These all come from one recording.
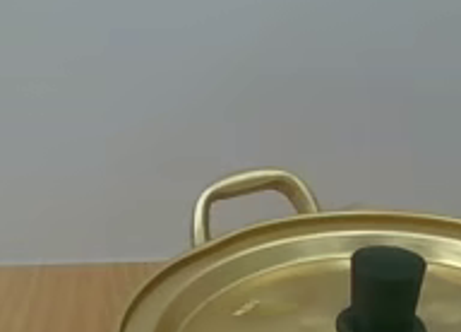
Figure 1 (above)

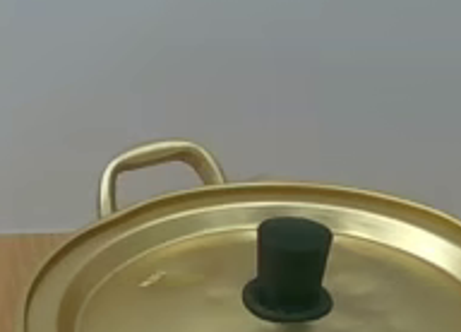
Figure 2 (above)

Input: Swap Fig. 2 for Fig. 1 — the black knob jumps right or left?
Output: right
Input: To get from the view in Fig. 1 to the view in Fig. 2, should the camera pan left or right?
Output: right
